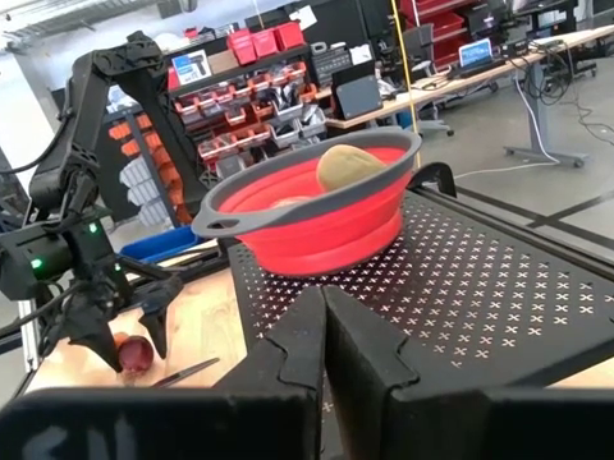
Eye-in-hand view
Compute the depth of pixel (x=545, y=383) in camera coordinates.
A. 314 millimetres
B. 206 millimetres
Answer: B. 206 millimetres
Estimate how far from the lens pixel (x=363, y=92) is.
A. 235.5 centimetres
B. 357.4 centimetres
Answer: A. 235.5 centimetres
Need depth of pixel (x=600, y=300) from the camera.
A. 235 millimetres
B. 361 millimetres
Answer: A. 235 millimetres
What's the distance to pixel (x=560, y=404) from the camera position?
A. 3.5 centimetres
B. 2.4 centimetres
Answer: A. 3.5 centimetres
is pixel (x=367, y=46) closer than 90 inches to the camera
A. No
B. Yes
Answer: A. No
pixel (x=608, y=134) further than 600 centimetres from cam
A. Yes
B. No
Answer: B. No
